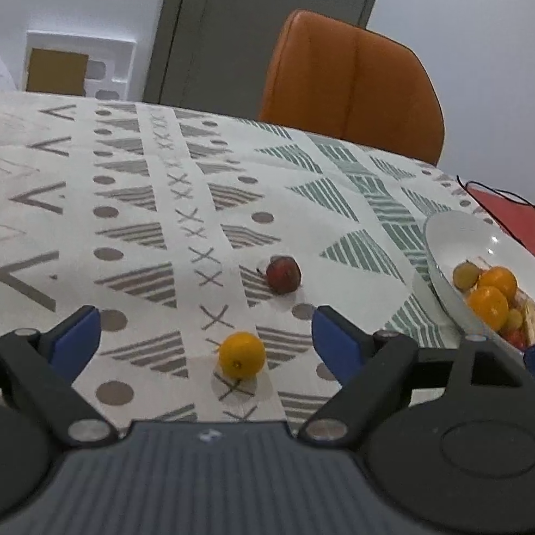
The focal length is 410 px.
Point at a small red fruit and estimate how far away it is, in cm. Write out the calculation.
Pixel: (283, 274)
Endpoints: (277, 257), (289, 292)
Size in pixels = √((289 - 277)² + (292 - 257)²) = 37 px
True size ≈ 2.5 cm
Distance from the camera = focal length · true size / size in pixels = 410 · 2.5 / 37 = 27.7 cm
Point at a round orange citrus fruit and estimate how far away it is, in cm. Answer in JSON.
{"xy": [486, 300], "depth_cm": 26.1}
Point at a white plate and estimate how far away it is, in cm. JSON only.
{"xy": [456, 237], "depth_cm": 35.0}
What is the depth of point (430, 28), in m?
1.194
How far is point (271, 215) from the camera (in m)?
0.334
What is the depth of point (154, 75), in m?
1.618
